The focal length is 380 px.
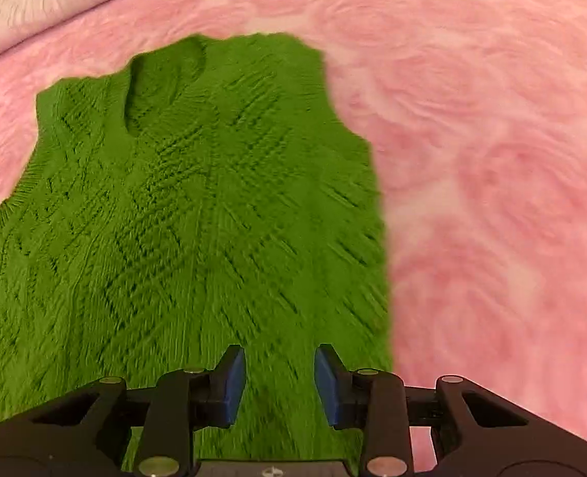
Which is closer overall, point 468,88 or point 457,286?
point 457,286

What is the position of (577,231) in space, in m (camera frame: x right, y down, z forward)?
(0.168, -0.008, 0.183)

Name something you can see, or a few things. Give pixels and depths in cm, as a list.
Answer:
- pink blanket [509,176]: 21.1 cm

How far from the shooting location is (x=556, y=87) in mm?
246

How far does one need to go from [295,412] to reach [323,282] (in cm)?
6.2

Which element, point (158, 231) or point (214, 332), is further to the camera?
point (158, 231)

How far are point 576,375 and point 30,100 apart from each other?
57.3 centimetres

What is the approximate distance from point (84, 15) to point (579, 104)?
26.12 inches

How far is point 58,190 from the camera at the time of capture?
0.823ft

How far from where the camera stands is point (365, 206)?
0.201 m

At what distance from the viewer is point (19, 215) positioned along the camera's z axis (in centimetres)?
24.9

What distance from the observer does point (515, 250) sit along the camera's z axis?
0.606 ft

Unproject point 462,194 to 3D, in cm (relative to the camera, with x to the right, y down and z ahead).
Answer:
(9.9, -2.7, 21.0)

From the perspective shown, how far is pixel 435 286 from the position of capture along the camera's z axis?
0.183 m

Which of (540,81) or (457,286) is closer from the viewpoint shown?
(457,286)

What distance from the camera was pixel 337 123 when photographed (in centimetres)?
23.6

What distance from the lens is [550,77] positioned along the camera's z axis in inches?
9.93

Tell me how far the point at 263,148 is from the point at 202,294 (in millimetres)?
96
